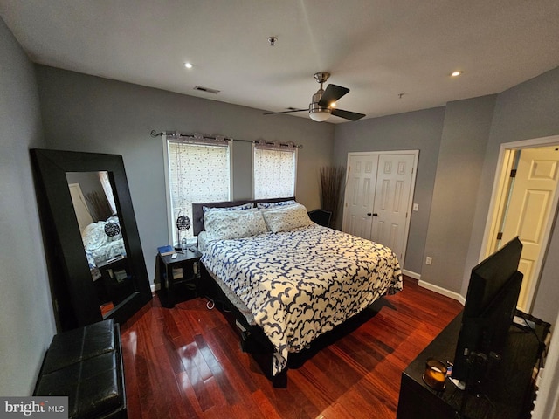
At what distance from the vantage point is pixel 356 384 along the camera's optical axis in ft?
5.87

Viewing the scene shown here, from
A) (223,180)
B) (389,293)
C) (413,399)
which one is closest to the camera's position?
(413,399)

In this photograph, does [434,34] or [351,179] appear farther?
[351,179]

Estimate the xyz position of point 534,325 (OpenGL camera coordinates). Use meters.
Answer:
(1.66, -0.75, -1.47)

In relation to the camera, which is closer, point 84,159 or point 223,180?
point 84,159

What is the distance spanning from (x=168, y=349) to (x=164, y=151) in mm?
2159

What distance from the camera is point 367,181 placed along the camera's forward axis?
13.3ft

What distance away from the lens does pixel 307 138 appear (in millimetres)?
4156

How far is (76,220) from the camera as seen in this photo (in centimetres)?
193

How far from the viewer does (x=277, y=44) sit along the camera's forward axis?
5.37 feet

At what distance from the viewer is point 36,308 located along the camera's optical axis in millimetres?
1447

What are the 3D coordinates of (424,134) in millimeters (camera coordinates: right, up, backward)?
(2102, 1086, -3295)

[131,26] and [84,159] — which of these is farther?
[84,159]

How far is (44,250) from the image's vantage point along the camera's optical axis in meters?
1.82

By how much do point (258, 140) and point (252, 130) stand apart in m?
0.17

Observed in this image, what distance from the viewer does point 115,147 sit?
98.3 inches

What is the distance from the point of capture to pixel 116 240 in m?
2.38

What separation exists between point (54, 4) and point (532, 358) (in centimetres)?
328

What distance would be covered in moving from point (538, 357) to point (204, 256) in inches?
110

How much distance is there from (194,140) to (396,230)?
3.36 m

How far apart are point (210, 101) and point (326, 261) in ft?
8.33

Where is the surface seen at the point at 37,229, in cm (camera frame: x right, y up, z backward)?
(-181, -15, -169)

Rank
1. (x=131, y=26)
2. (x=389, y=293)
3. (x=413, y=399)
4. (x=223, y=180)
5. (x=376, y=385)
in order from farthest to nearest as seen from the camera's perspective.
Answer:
(x=223, y=180) > (x=389, y=293) > (x=376, y=385) > (x=131, y=26) > (x=413, y=399)
